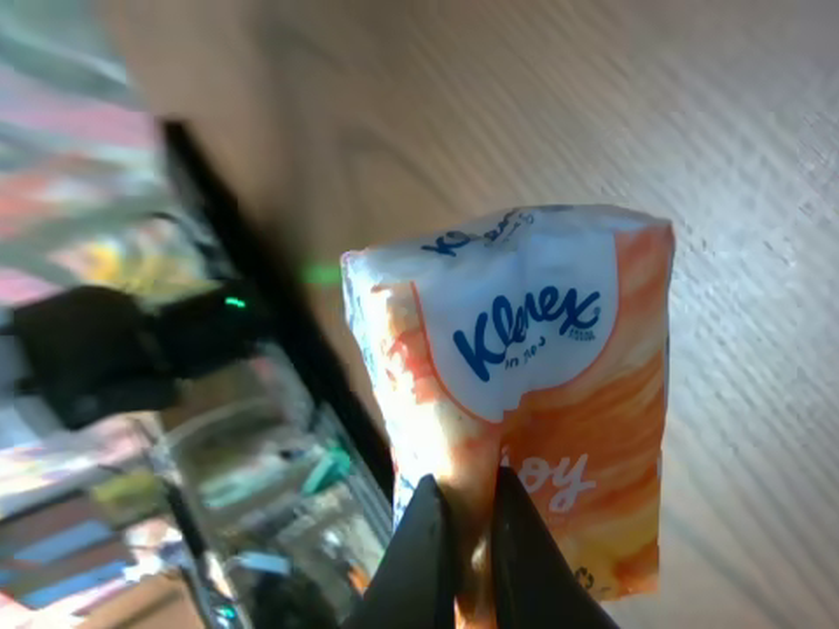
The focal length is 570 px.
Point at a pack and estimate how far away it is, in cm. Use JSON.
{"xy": [535, 393], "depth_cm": 9.1}
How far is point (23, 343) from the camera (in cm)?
34.8
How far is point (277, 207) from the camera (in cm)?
39.9
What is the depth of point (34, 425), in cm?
34.5
